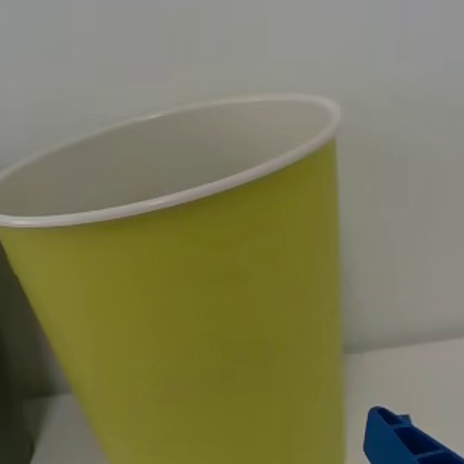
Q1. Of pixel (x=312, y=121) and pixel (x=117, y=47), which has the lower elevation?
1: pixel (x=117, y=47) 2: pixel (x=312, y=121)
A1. 2: pixel (x=312, y=121)

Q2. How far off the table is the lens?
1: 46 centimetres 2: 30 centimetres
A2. 2: 30 centimetres

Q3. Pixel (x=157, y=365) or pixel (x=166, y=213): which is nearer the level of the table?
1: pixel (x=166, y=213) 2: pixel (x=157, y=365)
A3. 2: pixel (x=157, y=365)

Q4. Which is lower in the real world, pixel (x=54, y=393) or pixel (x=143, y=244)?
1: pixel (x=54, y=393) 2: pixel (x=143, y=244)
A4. 1: pixel (x=54, y=393)

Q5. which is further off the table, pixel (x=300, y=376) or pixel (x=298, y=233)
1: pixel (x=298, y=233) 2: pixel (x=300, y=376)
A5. 1: pixel (x=298, y=233)

